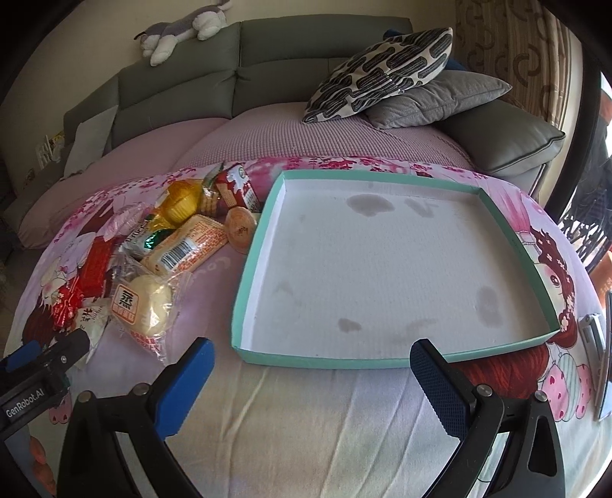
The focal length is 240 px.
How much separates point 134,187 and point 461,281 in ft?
1.90

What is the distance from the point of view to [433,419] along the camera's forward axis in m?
0.12

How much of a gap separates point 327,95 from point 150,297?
0.53 m

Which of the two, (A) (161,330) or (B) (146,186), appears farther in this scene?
(B) (146,186)

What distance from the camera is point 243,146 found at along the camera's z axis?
43.1 cm

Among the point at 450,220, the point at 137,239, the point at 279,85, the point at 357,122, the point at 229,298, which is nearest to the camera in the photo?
the point at 229,298

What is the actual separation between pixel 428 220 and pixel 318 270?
0.15 meters

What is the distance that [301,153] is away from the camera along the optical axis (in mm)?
401

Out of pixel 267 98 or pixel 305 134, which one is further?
pixel 267 98

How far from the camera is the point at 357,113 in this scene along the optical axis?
491 mm

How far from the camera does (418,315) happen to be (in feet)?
0.59

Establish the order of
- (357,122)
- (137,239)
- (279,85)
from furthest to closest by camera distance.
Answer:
(279,85)
(357,122)
(137,239)

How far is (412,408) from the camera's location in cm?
13.2

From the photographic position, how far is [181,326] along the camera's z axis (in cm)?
18.2

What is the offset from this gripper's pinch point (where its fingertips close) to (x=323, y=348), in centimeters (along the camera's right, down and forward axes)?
(0.8, 2.1, 3.8)

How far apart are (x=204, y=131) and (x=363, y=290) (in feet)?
2.66

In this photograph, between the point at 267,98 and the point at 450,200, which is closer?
the point at 450,200

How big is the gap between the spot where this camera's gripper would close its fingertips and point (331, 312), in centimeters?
5.8

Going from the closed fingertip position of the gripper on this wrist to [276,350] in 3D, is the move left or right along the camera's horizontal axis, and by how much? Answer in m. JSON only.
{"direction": "left", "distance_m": 0.026}

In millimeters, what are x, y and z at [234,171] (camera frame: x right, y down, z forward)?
(-82, -108, 231)

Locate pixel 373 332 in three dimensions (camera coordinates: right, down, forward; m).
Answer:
(0.048, 0.048, 0.173)

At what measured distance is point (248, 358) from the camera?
0.15 metres

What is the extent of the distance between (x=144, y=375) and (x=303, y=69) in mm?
1025

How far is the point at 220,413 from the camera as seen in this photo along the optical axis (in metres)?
0.14

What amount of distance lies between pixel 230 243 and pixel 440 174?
1.118 feet

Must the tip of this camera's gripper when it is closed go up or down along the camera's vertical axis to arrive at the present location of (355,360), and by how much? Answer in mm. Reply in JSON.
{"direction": "down", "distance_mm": 21}

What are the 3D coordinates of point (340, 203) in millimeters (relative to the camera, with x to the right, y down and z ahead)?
(37, -81, 277)
